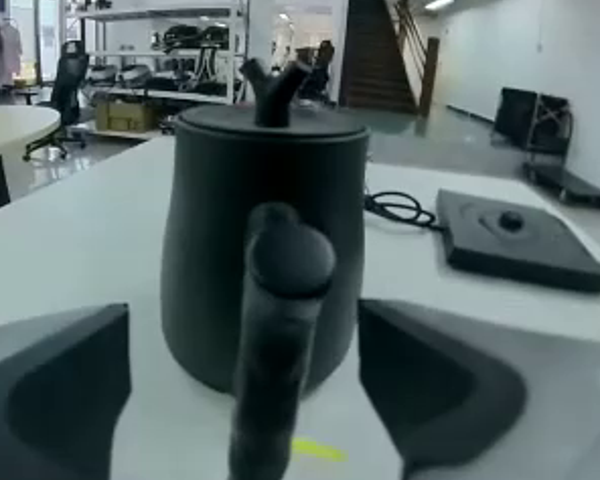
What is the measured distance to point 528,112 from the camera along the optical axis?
3.012 m

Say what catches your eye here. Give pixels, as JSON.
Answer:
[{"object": "staircase", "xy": [367, 51]}]

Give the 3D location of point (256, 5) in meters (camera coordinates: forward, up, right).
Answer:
(2.303, 2.194, -0.347)

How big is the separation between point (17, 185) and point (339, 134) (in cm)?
277.9

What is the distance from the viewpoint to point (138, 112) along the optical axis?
8.043 feet

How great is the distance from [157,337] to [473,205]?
40.5cm

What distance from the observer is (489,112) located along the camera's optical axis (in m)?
4.385

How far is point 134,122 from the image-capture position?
2508 millimetres

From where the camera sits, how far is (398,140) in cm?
304.4

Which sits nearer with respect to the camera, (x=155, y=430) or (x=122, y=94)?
(x=155, y=430)

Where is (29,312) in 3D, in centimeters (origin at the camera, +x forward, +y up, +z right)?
(19.3, -7.2, -20.7)

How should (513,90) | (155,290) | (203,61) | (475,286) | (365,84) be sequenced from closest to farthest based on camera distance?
(155,290) → (475,286) → (203,61) → (513,90) → (365,84)

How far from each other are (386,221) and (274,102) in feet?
0.929

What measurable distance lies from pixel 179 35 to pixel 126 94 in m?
0.855

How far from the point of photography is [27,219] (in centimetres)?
28.8

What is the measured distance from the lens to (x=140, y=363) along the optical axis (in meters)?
0.189

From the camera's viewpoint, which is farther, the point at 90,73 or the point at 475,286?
the point at 90,73

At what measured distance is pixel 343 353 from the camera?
20.7cm
